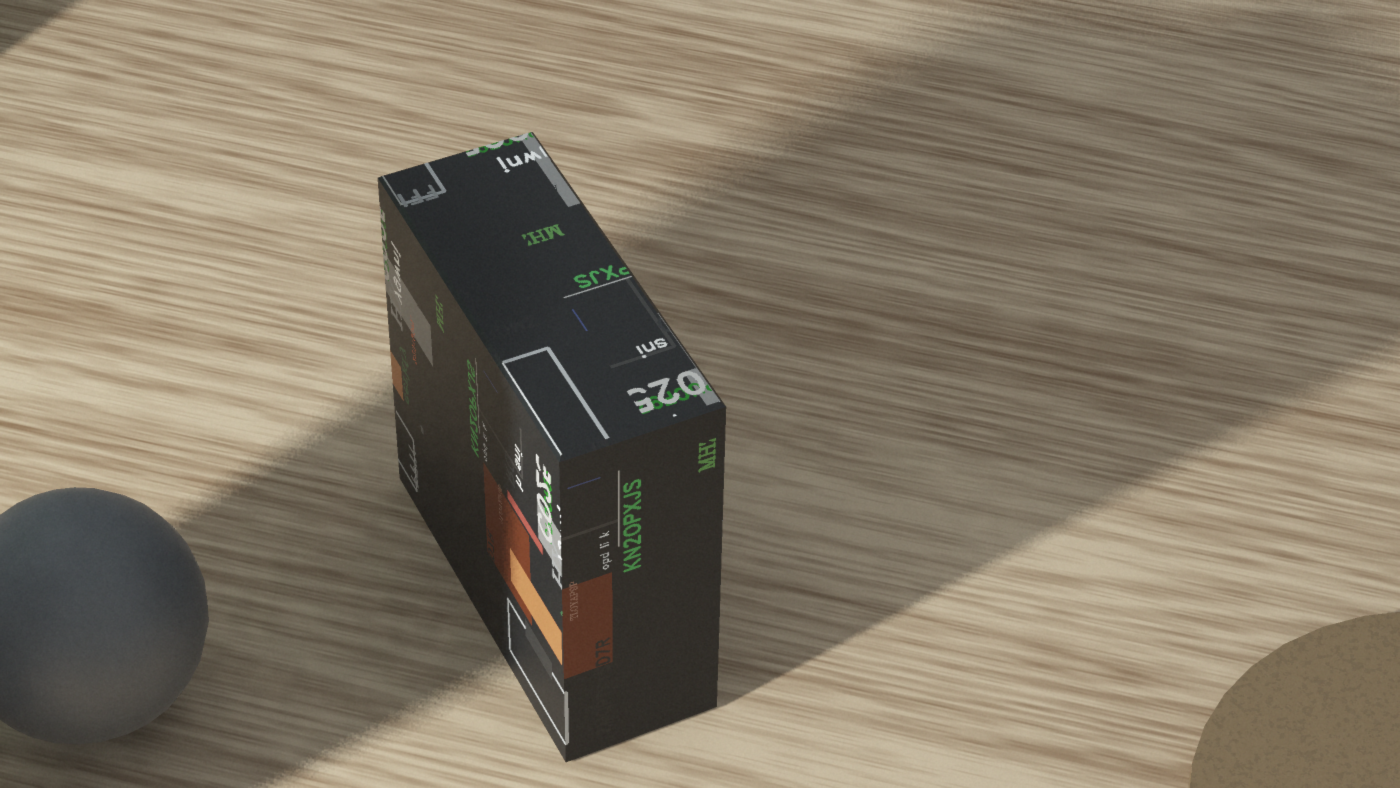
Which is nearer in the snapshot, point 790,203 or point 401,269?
point 401,269

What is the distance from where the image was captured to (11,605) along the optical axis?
49.7cm

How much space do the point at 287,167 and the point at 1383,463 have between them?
0.227 meters

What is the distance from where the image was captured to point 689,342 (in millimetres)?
599

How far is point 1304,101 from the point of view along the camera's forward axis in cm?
65.5

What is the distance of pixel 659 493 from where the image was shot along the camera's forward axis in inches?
19.22

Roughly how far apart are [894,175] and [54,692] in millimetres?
219

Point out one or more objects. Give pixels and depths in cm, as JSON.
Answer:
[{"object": "box", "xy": [555, 442], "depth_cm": 47.5}]

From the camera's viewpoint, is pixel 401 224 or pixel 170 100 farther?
pixel 170 100

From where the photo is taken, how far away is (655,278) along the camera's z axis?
0.612m

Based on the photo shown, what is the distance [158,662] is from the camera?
19.87 inches

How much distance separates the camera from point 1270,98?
2.152 feet

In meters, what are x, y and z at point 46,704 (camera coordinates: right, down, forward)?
(-0.106, 0.050, 0.501)

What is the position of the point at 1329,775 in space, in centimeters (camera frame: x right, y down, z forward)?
(10.6, 6.4, 52.0)

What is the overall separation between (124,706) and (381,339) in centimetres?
11.6

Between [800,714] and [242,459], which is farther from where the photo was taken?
[242,459]

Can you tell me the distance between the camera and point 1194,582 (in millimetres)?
556

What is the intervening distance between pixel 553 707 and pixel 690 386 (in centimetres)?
6.9
